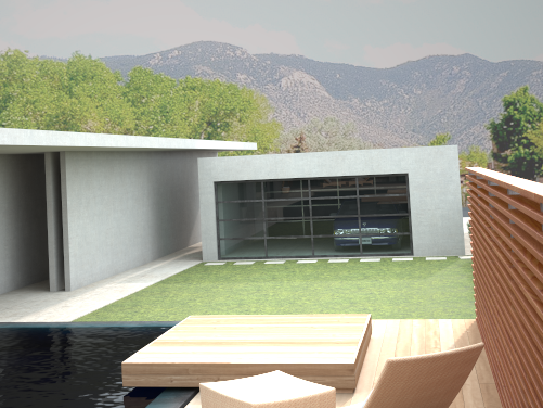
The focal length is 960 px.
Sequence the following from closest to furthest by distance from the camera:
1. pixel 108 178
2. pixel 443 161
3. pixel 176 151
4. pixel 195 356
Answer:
pixel 195 356 < pixel 108 178 < pixel 443 161 < pixel 176 151

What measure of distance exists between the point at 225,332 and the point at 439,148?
53.0 feet

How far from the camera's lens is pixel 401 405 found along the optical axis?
5745 millimetres

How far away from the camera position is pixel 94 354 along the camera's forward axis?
1020cm

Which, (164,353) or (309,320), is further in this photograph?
(309,320)

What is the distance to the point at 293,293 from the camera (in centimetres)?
1894

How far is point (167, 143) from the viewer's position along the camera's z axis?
75.3ft

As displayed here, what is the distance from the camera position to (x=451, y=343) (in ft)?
33.3

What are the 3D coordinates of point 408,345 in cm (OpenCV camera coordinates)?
(136, 141, 1008)

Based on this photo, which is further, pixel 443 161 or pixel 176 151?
pixel 176 151

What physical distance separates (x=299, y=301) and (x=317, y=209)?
26.4ft

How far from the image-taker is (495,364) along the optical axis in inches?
323

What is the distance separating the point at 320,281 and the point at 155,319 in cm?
538

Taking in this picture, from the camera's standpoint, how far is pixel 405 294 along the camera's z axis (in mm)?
18234

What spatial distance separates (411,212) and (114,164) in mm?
7700

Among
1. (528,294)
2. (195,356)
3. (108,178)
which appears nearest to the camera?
(528,294)

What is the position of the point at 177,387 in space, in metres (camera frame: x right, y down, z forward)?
(-0.83, 1.59, 8.56)

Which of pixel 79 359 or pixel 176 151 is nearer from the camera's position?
pixel 79 359

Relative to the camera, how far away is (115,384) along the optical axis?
8757 millimetres

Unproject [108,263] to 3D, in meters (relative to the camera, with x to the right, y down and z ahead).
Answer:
(-3.89, 1.42, 22.97)

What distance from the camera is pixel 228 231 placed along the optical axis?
26.1 m

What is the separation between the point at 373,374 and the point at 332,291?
10246 mm

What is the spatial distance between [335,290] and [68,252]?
18.7ft
